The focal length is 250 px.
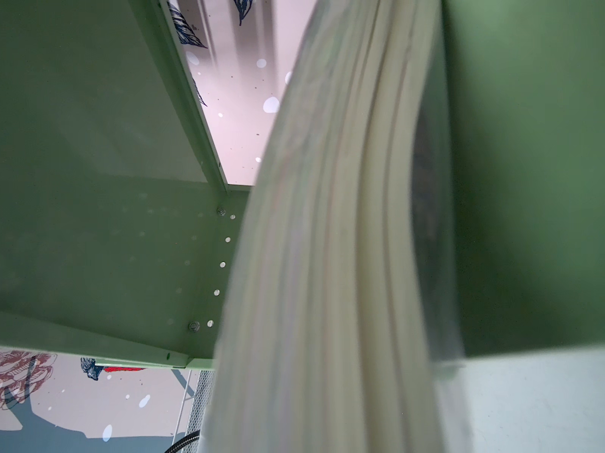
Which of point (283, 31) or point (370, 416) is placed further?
point (283, 31)

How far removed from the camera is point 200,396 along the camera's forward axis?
57.4 cm

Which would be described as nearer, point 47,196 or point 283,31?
point 47,196

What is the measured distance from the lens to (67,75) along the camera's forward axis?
0.386 ft

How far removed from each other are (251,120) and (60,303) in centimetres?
42.5

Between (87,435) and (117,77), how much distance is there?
27.68 inches

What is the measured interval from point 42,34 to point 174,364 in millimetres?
211

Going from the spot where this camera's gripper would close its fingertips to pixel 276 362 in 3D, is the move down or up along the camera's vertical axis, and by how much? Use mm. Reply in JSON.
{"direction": "up", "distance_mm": 26}

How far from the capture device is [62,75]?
0.116 m

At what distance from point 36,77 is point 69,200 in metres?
0.048

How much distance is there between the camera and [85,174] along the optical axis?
13.1cm

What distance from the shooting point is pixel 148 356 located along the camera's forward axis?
17.9cm

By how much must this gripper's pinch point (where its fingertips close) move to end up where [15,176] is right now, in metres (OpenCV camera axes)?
(-0.110, -0.067, 0.005)

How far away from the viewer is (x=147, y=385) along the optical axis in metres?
0.584

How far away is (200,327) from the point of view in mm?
265

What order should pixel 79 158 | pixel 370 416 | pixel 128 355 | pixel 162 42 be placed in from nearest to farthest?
pixel 370 416 → pixel 79 158 → pixel 128 355 → pixel 162 42

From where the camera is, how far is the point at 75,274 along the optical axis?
13.0 cm

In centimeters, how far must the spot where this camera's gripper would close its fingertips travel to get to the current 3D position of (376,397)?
5.6

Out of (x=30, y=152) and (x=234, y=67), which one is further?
(x=234, y=67)

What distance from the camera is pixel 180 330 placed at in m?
0.250

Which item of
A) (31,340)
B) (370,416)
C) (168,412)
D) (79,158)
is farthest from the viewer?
(168,412)

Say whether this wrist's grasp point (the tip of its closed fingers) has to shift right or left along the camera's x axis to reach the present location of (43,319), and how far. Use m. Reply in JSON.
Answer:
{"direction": "left", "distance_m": 0.113}

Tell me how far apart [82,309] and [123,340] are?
0.030m

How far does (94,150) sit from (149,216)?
0.204ft

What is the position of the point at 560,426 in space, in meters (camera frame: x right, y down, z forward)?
(0.160, 0.116, 0.152)

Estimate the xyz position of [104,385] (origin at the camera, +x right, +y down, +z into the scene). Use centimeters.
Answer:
(-43.0, 32.6, 58.3)

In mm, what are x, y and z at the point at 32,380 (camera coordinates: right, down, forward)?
(-584, 313, 587)
